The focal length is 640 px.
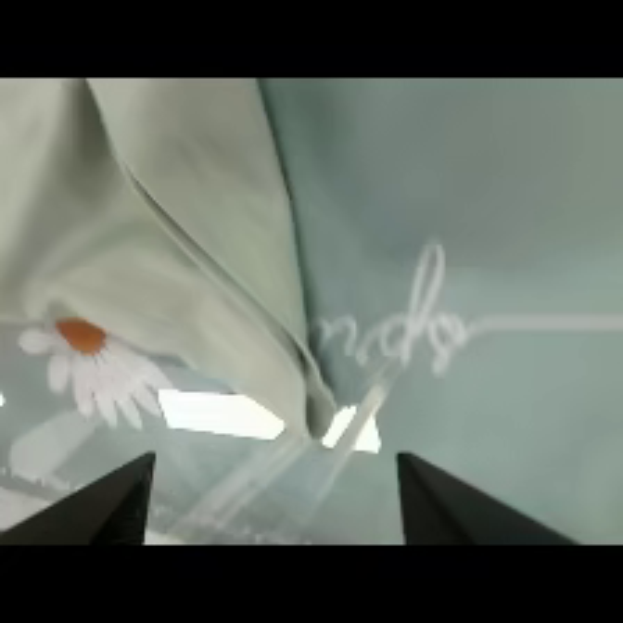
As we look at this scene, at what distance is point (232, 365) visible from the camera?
262mm

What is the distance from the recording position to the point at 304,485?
288 millimetres

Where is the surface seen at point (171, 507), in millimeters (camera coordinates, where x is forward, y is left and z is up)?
(364, 57, -92)

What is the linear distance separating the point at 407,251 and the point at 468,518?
0.301 ft

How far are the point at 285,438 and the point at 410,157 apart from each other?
0.456 feet

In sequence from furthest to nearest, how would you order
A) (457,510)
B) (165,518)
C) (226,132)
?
(165,518) > (226,132) > (457,510)

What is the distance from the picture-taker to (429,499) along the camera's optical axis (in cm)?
16.6

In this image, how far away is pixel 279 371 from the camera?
9.75 inches

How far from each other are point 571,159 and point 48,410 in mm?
324

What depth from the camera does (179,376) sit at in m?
0.302

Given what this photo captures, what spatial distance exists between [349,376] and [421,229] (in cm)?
6.8

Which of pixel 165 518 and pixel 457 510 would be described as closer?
pixel 457 510

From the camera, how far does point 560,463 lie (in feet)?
0.687

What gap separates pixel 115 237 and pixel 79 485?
21.3cm

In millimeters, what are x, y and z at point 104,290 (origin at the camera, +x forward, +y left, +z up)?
(280, 73, 24)

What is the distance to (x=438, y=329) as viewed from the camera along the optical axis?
212 mm

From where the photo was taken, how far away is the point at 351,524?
0.923 ft

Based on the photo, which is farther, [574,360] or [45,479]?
[45,479]

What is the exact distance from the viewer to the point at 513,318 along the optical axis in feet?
0.642

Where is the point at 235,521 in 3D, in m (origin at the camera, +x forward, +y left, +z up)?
(0.333, 0.019, -0.092)

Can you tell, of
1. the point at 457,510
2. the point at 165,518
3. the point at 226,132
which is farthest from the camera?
the point at 165,518

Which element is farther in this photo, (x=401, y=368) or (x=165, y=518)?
(x=165, y=518)

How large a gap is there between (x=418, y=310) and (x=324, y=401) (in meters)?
0.057
